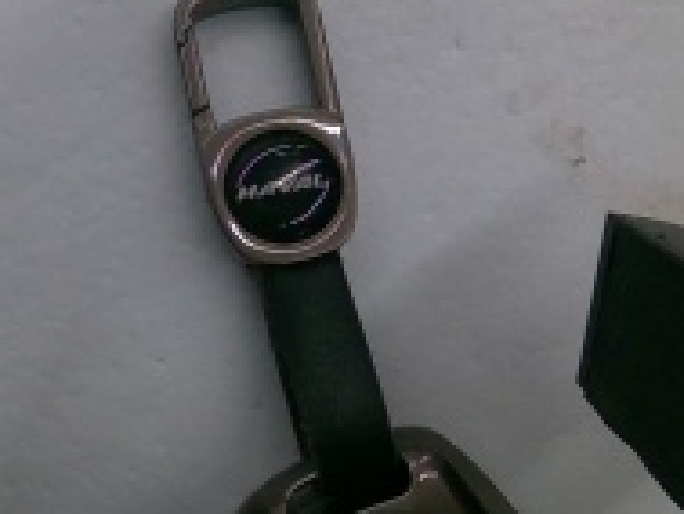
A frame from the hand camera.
[request] Point to a metal carabiner clip, then give the depth in meters. It may not be in the frame, in which case answer "absent".
[reply] (269, 117), 0.11 m
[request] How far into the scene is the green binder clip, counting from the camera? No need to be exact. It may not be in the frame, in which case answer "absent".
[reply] absent
[request] Point to the black strap, then give the depth in meters. It may not be in the frame, in which case answer "absent".
[reply] (331, 356), 0.10 m
